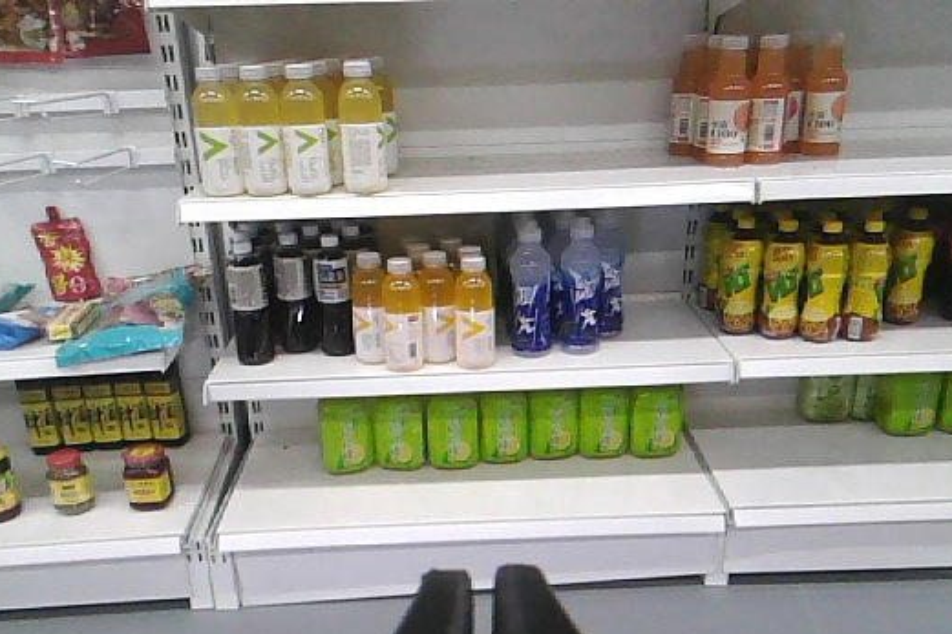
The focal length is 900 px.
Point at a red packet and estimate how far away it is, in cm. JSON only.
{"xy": [64, 247], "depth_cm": 170.8}
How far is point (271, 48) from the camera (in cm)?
160.2
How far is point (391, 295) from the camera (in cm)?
147.7
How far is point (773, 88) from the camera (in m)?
1.460
